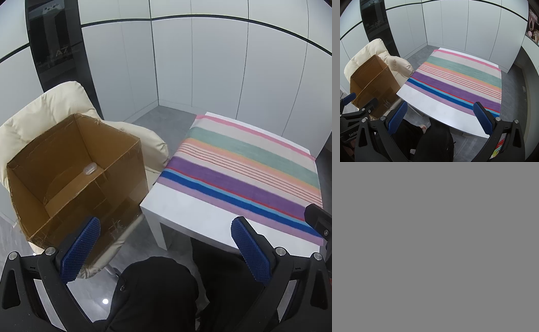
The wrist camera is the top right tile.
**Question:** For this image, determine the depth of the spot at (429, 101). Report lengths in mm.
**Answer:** about 372 millimeters

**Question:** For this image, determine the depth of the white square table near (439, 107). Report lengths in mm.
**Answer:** about 352 millimeters

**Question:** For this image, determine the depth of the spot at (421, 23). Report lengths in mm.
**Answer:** about 1240 millimeters

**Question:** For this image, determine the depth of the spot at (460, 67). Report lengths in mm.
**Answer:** about 508 millimeters

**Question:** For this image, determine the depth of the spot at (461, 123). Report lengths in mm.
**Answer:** about 296 millimeters

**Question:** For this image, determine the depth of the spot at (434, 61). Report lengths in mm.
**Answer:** about 559 millimeters

